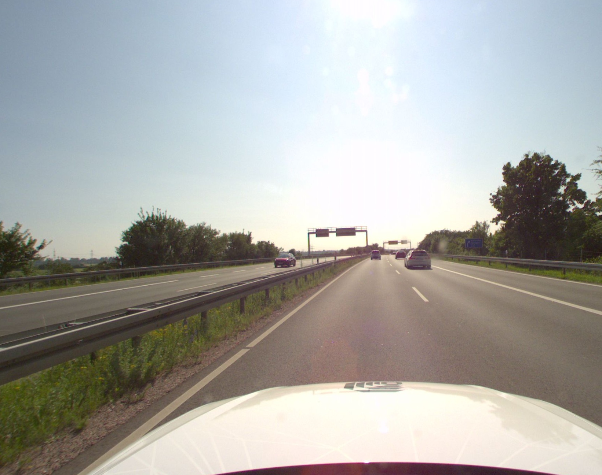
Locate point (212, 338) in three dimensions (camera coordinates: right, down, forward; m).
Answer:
(-1.45, 1.73, 6.52)

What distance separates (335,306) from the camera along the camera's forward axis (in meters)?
9.60

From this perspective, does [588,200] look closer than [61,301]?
No

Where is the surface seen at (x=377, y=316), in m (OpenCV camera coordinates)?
(1.77, 1.77, 7.87)

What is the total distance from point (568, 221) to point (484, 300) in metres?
17.0

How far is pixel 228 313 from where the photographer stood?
8472 mm

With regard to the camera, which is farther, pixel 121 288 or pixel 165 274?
pixel 165 274

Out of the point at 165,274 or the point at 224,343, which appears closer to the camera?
the point at 224,343

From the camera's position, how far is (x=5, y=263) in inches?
1009

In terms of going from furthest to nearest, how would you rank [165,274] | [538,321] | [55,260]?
[55,260], [165,274], [538,321]

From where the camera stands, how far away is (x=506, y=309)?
25.8 feet

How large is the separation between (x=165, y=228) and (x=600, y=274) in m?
37.4

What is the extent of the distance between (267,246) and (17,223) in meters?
48.4

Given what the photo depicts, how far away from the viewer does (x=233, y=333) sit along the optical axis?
709cm

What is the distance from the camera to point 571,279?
1464 cm

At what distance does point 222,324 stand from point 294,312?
198 centimetres

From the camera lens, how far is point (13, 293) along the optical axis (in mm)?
20548

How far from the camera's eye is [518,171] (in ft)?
89.9

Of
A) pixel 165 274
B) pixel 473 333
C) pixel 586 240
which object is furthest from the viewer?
pixel 165 274

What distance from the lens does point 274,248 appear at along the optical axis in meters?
75.3

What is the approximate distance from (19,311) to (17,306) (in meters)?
1.64

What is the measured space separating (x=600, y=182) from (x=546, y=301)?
12.6 meters

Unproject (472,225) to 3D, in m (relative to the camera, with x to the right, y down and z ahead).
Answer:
(22.00, -1.62, 42.24)
